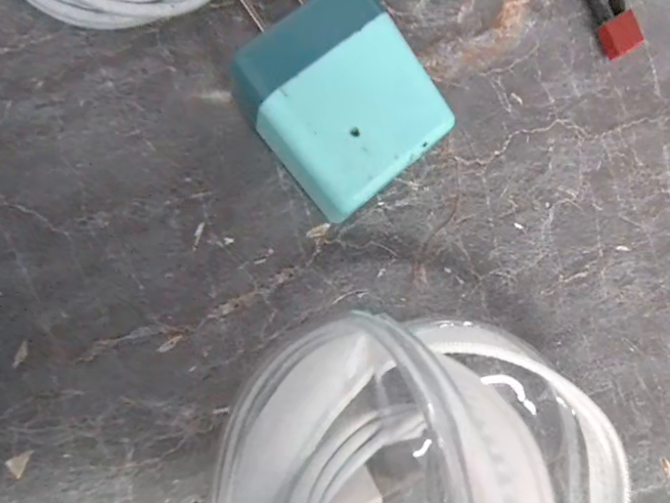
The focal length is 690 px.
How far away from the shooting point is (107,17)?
192 mm

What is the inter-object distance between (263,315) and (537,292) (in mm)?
82

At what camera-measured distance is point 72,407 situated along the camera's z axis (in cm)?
18.3

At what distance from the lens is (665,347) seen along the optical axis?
0.21 metres

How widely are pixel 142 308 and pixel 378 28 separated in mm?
91

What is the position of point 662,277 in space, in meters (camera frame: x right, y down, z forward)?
(0.109, 0.008, 0.212)

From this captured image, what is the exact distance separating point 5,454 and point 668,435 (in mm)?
187

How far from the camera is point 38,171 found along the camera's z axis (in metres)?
0.19

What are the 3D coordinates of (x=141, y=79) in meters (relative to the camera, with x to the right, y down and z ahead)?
(-0.048, -0.042, 0.197)

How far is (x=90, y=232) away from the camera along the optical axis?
190 mm

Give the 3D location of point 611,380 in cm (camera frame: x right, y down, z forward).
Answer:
(8.8, 3.8, 20.4)

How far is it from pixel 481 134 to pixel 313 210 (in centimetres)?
5.6

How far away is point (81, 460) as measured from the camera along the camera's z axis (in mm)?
182

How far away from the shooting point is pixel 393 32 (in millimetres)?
181

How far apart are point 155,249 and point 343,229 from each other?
49 millimetres

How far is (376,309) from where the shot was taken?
0.645ft

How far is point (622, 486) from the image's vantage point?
0.19 metres
